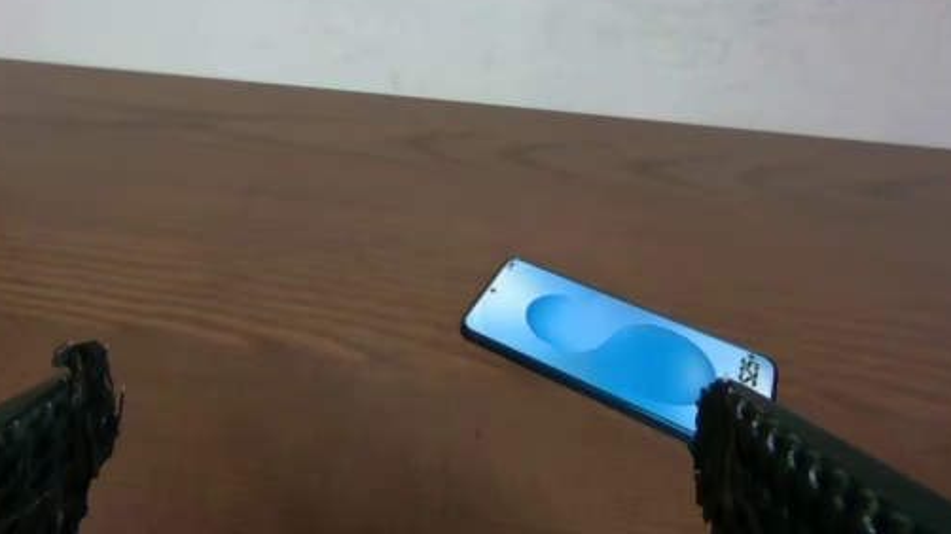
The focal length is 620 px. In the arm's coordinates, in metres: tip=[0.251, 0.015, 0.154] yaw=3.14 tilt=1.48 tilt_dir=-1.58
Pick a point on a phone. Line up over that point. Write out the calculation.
Phone: at (609, 347)
Going straight down, the gripper lands: below the picture
Error right in the picture ≈ 0.122 m
Error up in the picture ≈ 0.175 m
Picture right, in the arm's axes = (cos(yaw), sin(yaw)) = (cos(3.14), sin(3.14)) = (-1.000, 0.002)
Picture up, in the arm's axes = (-sin(yaw), cos(yaw)) = (-0.002, -1.000)
Move = error right * picture right + error up * picture up = 0.122 * (-1.000, 0.002) + 0.175 * (-0.002, -1.000) = (-0.122, -0.175) m
Goal = tip + move = (0.251, 0.015) + (-0.122, -0.175) = (0.129, -0.160) m
Length of the move = sqrt((-0.122)^2 + (-0.175)^2) = 0.213 m
Lined up before moving (within 0.02 m)? 0.213 >= 0.02, so no
